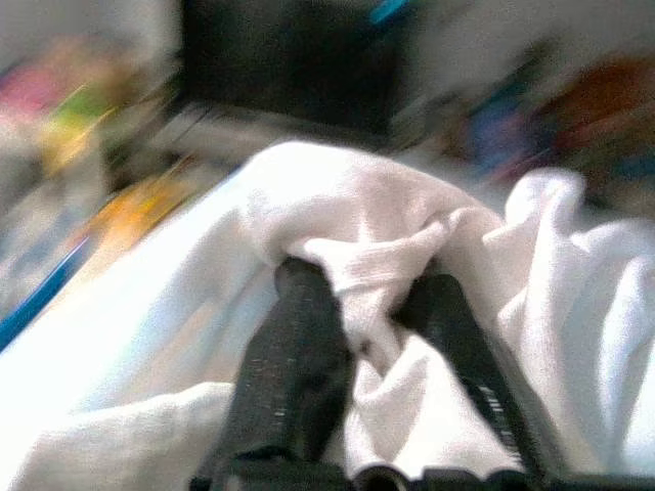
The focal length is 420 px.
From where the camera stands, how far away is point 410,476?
7.6cm

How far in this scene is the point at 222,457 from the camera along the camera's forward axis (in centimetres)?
8.9

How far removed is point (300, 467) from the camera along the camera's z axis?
100mm
